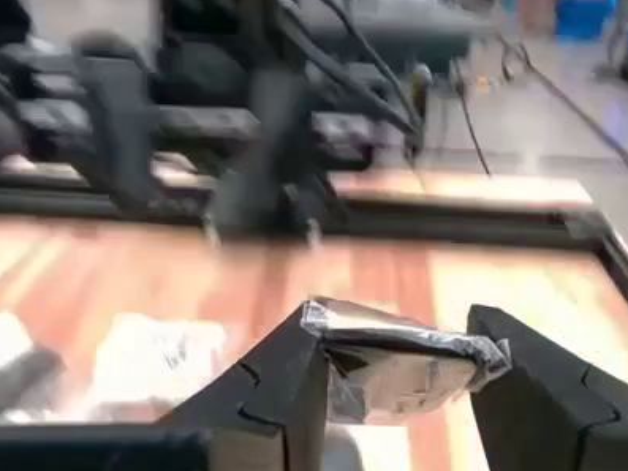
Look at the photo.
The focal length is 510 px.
Query: The spot at pixel (584, 168) vs the spot at pixel (285, 154): how much deeper into the scene is the first?
A) 104.9 centimeters
B) 261.6 centimeters
C) 66.4 centimeters
D) 165.7 centimeters
Result: B)
Query: Estimate the true distance between the spot at pixel (397, 7) and the spot at pixel (584, 168).
A) 114.0 centimeters
B) 964.9 centimeters
C) 473.4 centimeters
D) 232.3 centimeters
Result: D)
Query: Taking the spot at pixel (614, 337) as the closer one, how much farther is the spot at pixel (508, 15)?
A) 225.6 centimeters
B) 941.7 centimeters
C) 461.0 centimeters
Result: C)
Query: Roughly how much farther back than the spot at pixel (130, 414) is the spot at pixel (397, 7)?
A) 65.7 centimeters
B) 113.2 centimeters
Result: A)
